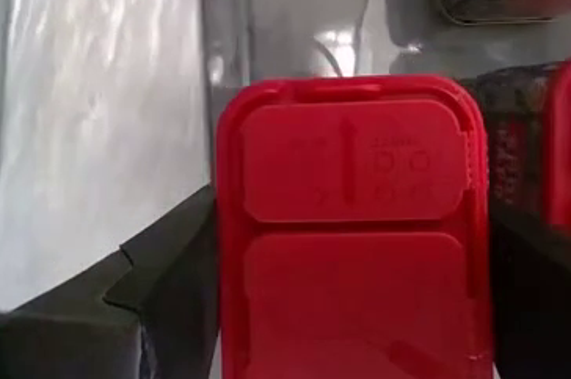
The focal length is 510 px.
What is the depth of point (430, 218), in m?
0.081
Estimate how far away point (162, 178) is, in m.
0.184
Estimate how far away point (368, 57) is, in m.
0.186
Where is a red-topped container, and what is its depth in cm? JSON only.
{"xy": [353, 226], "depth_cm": 8.4}
